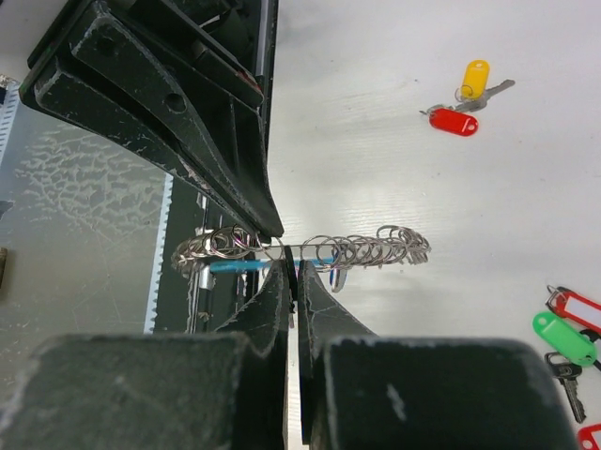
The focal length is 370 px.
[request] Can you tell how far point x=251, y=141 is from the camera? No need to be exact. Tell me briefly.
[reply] Somewhere near 21 cm.
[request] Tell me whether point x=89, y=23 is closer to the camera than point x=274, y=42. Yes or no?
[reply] yes
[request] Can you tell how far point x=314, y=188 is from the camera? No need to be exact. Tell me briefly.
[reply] Maybe 41 cm.
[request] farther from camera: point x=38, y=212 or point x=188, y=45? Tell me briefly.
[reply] Point x=38, y=212.
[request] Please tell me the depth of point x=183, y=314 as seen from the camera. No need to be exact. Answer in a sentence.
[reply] I'd estimate 41 cm.
